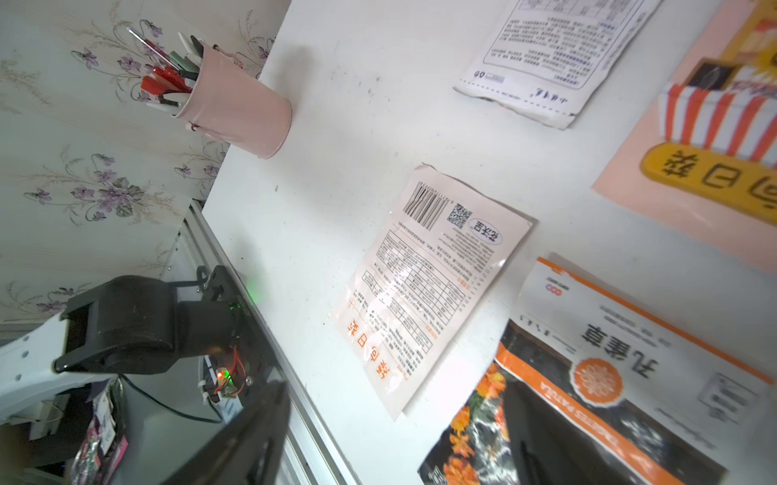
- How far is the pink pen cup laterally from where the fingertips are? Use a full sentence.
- Centering the tool tip on the pink pen cup calls for a sideways translation of 19.5 cm left.
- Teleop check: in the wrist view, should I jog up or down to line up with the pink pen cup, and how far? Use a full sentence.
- The gripper-frame vertical offset from the gripper line to the pink pen cup comes out to 7.5 cm up.
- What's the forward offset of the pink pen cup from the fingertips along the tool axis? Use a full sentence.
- Along the gripper's pointing direction, the pink pen cup lies ahead of the fingertips by 29.9 cm.
